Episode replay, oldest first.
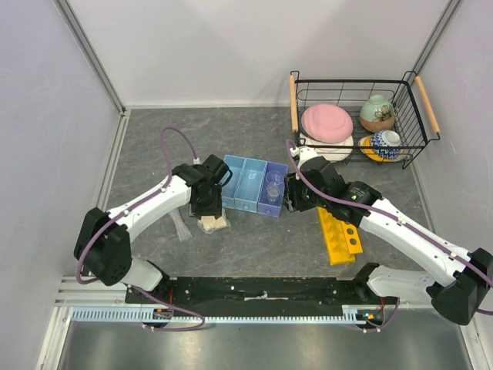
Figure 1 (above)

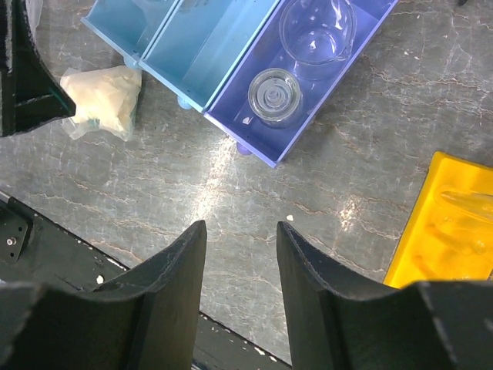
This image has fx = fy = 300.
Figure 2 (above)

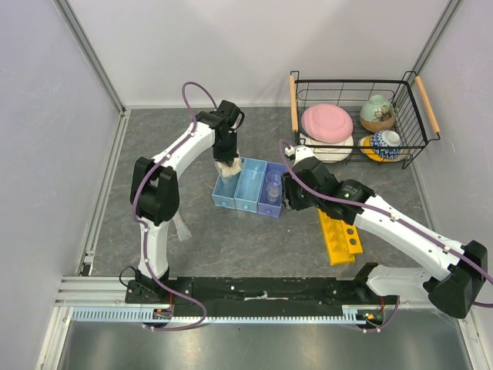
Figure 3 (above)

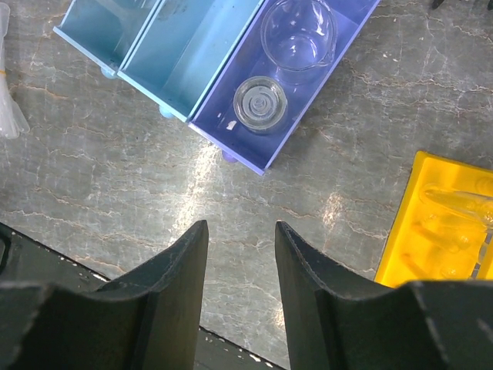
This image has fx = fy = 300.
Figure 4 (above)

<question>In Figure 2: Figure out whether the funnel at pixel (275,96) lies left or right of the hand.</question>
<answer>Right</answer>
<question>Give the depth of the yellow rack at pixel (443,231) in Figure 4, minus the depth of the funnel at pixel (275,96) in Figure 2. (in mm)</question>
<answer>51 mm</answer>
